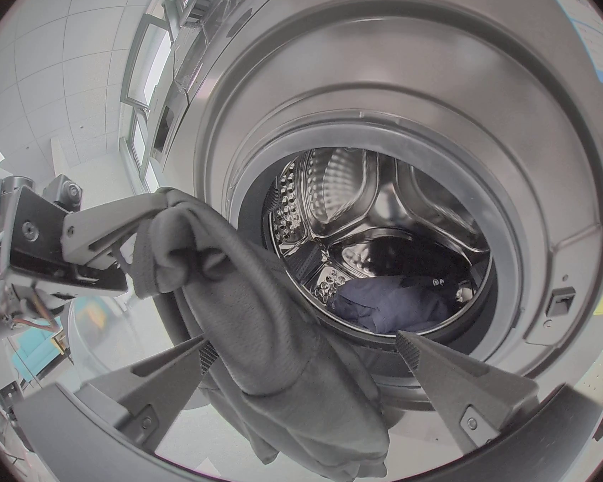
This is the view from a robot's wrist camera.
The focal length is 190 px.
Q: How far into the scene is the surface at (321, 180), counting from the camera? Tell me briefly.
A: About 46.4 centimetres from the camera.
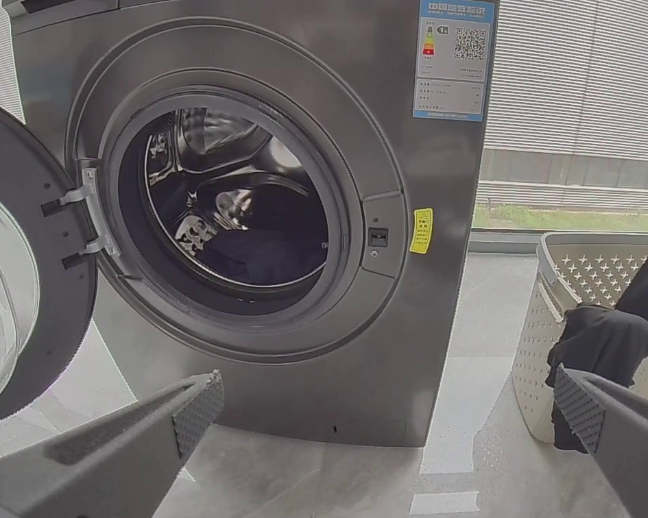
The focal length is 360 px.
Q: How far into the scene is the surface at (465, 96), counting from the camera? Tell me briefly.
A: About 27.6 centimetres from the camera.
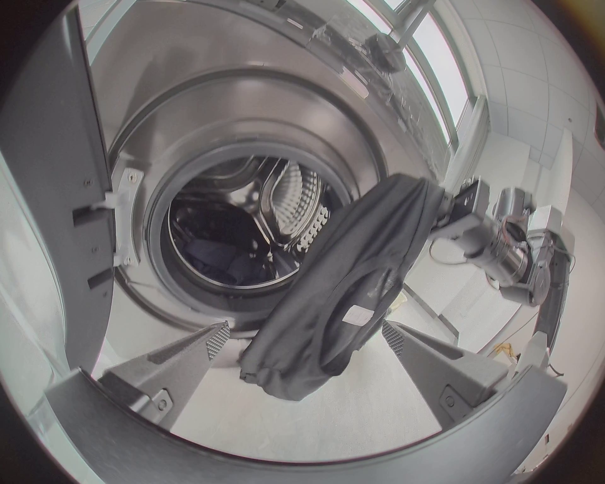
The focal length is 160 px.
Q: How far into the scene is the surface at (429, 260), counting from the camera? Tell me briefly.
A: About 184.4 centimetres from the camera.
